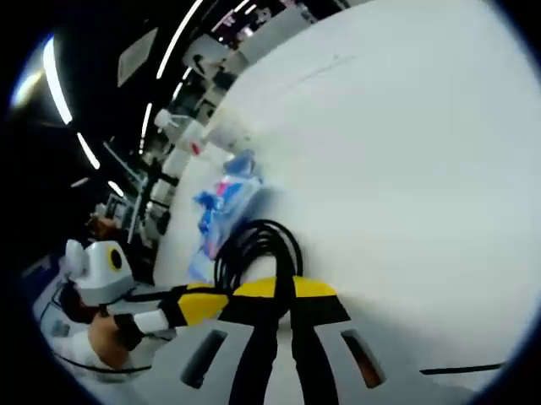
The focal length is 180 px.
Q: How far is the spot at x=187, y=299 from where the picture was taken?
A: 123 millimeters.
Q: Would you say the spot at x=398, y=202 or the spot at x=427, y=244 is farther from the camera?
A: The spot at x=398, y=202.
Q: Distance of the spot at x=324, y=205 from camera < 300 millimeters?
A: Yep.
